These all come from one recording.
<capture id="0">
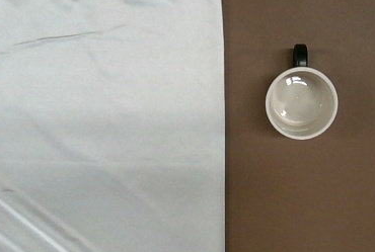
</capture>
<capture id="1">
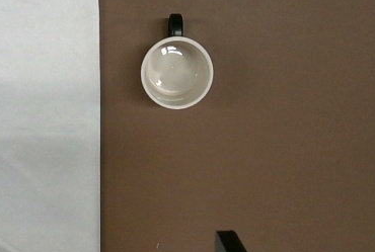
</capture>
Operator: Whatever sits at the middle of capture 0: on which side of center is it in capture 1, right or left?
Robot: Left
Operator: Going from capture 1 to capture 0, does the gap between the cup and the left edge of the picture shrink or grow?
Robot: Grow
